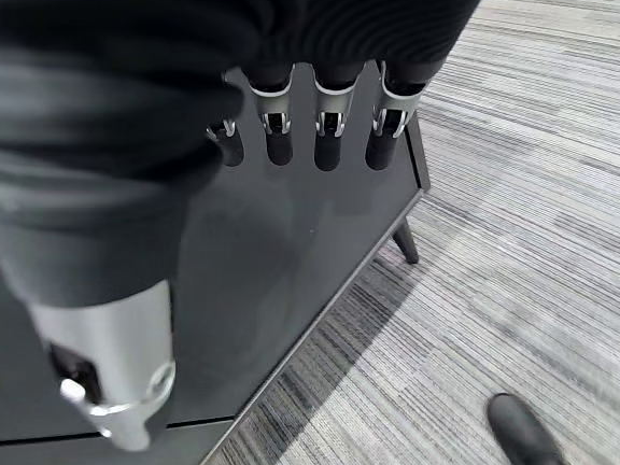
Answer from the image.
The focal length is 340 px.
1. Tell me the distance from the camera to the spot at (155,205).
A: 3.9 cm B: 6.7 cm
B
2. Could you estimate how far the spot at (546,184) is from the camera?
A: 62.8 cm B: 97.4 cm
A
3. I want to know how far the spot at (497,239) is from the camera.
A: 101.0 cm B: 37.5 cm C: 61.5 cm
C
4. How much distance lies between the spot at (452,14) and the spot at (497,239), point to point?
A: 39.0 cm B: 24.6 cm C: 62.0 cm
C
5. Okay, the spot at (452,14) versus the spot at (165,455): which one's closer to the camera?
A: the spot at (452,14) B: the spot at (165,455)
A
